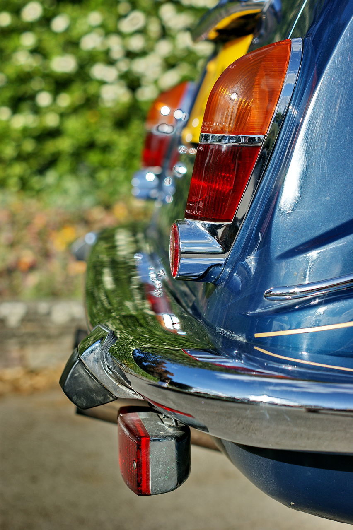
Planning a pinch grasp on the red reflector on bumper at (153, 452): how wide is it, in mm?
Roughly 89 millimetres.

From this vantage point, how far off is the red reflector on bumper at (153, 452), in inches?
Roughly 31.4 inches.

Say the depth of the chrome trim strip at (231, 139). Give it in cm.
Roughly 78.1 centimetres.

